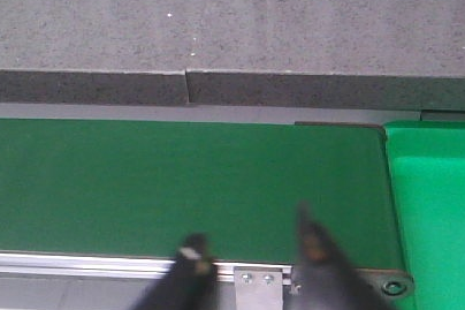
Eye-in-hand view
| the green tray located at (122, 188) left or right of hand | left |
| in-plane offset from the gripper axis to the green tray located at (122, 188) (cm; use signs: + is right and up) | -10, -14 |
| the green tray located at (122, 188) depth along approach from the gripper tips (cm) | 30 |
